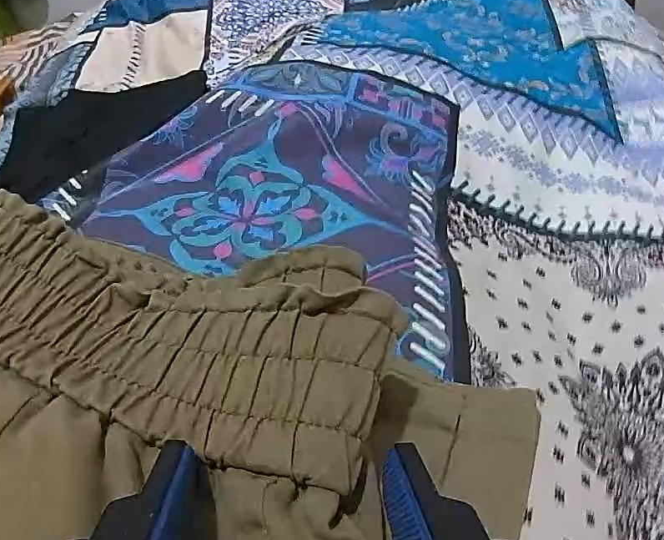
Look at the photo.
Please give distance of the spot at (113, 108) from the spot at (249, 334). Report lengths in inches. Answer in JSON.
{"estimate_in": 18.6}
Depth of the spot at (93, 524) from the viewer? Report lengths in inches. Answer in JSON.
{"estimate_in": 4.2}
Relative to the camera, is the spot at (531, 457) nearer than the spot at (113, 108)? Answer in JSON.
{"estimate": true}
